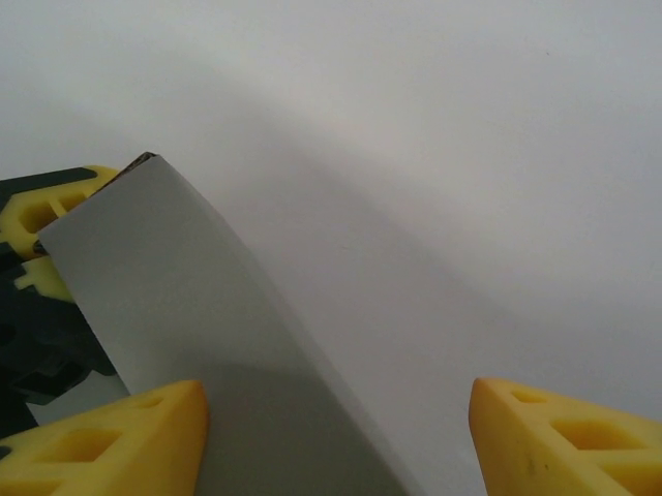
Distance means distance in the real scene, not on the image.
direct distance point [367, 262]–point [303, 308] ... 4 centimetres
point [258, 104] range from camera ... 25 centimetres
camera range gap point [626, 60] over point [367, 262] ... 3 centimetres
